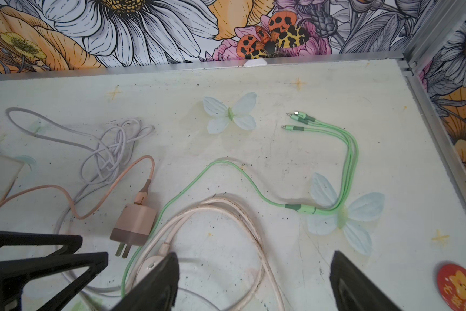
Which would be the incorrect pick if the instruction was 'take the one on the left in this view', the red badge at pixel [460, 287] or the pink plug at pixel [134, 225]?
the red badge
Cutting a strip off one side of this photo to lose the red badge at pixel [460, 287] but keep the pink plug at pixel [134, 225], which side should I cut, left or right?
right
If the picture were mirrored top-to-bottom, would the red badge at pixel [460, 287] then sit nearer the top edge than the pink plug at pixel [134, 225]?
yes
